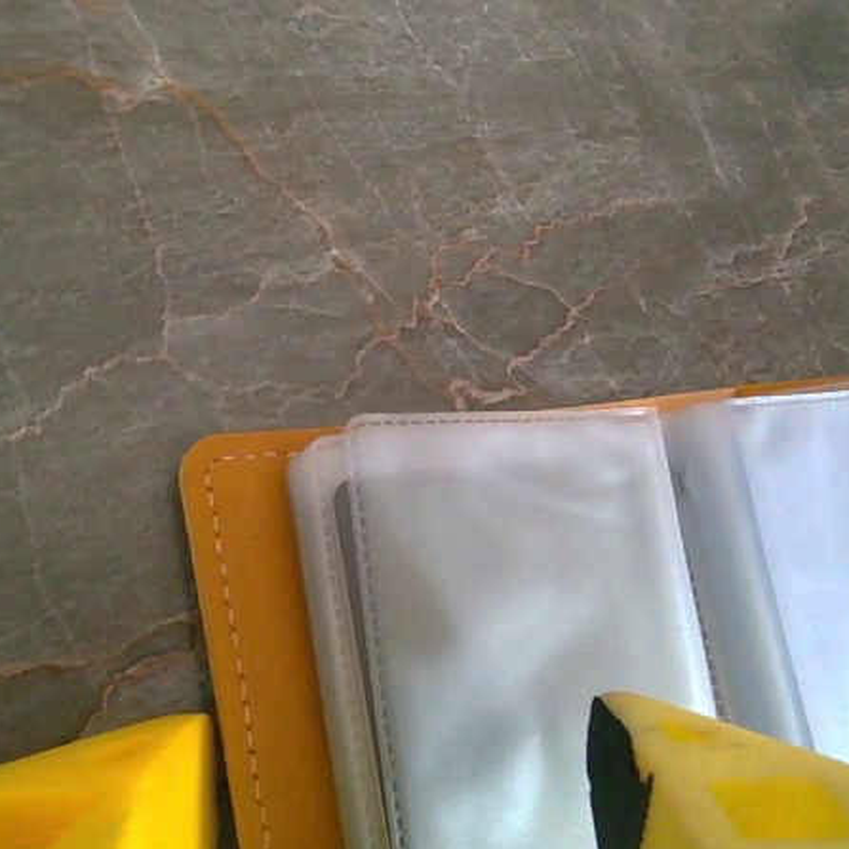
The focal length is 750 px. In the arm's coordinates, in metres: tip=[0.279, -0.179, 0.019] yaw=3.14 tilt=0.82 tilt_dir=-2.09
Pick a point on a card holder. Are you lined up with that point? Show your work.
Card holder: at (236, 650)
Going straight down, the gripper lands at: (408, 734)
Gap right in the picture ~ -0.020 m
Gap up in the picture ~ 0.011 m
Picture right, in the arm's axes = (cos(yaw), sin(yaw)) = (cos(3.14), sin(3.14)) = (-1.000, 0.002)
Picture up, in the arm's axes = (-sin(yaw), cos(yaw)) = (-0.002, -1.000)
Move = gap right * picture right + gap up * picture up = -0.020 * (-1.000, 0.002) + 0.011 * (-0.002, -1.000) = (0.020, -0.011) m
Goal = tip + move = (0.279, -0.179) + (0.020, -0.011) = (0.299, -0.190) m
Length of the move = sqrt(0.020**2 + (-0.011)**2) = 0.023 m
Lined up (within 0.02 m)? 0.023 >= 0.02, so no
